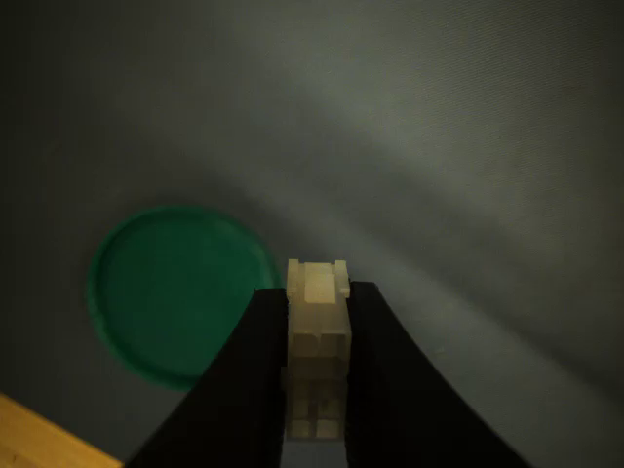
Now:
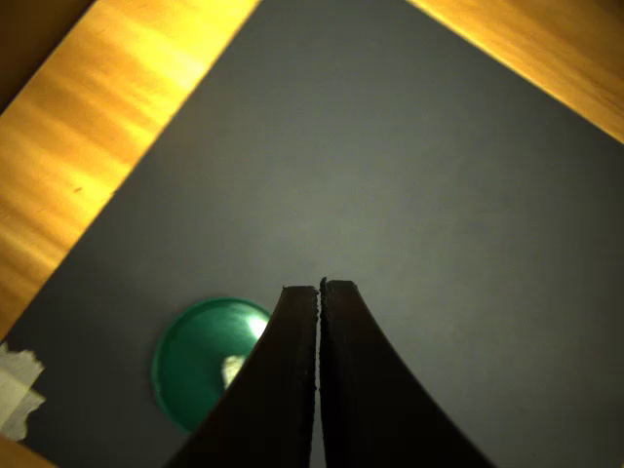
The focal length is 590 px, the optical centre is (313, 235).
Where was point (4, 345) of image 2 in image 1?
out of view
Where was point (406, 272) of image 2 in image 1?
[367, 132]
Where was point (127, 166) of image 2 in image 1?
out of view
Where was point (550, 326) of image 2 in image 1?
[606, 195]
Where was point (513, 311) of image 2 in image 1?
[544, 178]
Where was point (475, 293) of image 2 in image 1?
[481, 156]
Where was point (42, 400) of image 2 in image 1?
out of view
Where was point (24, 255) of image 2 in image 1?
out of view
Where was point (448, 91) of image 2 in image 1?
out of view
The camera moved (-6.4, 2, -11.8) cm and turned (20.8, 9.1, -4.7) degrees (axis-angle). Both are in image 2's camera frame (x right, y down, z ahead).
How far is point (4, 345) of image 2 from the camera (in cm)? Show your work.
Match in image 1: out of view, so can't triangulate
Depth ≈ 30.0 cm
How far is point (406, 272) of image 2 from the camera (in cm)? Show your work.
Match in image 1: (367, 132)
Lens distortion: small
With the camera's turn undone = (367, 132) rotated by (-20.8, -9.1, 4.7) degrees = (272, 350)
Disparity in x = 272 − 406 = -134 px
Pixels from centre = 272 − 313 = -41 px
Depth = (focal length × move right − pixels from centre × move ahead) ÷ disparity = (590 × (-6.4) − (-41) × (-11.8)) ÷ (-134) = (-3776 − 483.8) ÷ (-134) = -4259.8 ÷ (-134) = 31.8 cm
